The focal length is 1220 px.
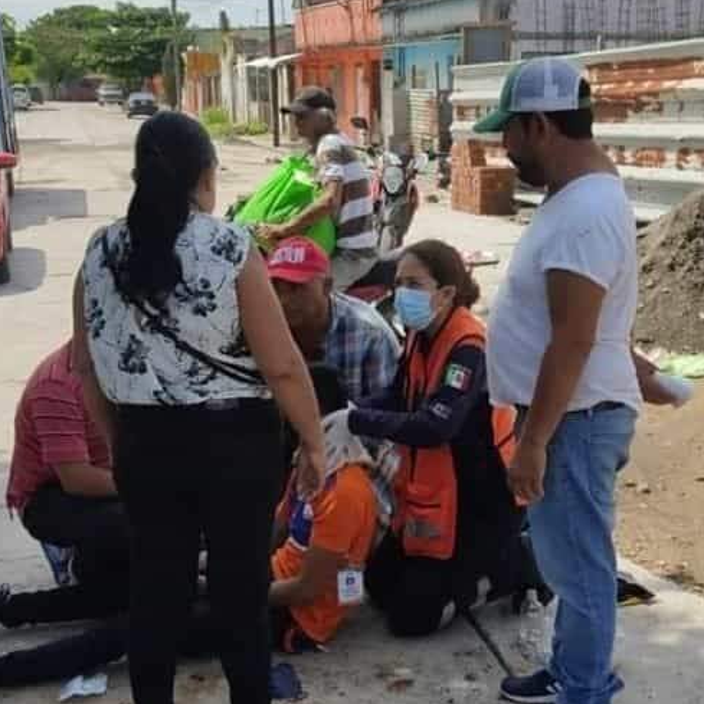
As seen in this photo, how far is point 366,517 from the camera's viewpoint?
3580 mm

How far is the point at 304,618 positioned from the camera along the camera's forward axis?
368 cm

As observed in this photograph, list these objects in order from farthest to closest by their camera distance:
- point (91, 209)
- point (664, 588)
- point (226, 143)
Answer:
point (226, 143) > point (91, 209) > point (664, 588)

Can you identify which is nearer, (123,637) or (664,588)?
(123,637)

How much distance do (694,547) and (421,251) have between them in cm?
188

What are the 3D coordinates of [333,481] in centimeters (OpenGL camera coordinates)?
(-5, -38, -355)

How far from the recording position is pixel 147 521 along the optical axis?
2728 mm

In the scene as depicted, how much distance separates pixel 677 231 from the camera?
27.5 ft

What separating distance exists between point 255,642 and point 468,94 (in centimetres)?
1392

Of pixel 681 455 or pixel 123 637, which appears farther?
pixel 681 455

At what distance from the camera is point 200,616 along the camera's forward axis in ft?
11.9

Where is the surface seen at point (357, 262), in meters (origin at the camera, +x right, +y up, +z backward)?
(0.03, 0.47, -6.41)

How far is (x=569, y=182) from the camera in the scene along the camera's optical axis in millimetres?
2750

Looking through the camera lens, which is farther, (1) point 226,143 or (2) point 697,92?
(1) point 226,143

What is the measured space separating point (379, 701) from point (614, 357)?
4.11 feet

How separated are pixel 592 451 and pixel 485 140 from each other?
1278cm

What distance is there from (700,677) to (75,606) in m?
1.92

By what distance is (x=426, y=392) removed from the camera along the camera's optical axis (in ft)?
12.0

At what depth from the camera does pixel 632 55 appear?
1185 centimetres

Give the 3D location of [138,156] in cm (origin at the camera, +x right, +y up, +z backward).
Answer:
(-45, 41, -259)

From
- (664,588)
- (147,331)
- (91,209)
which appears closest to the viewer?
(147,331)

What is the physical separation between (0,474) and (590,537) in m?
3.53

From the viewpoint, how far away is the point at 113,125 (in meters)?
50.3
